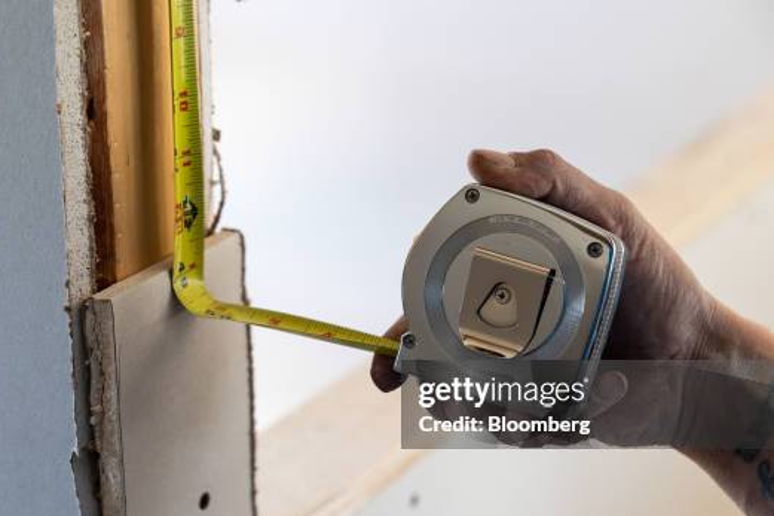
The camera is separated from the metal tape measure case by 427 millimeters.
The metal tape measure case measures 75 millimeters across.
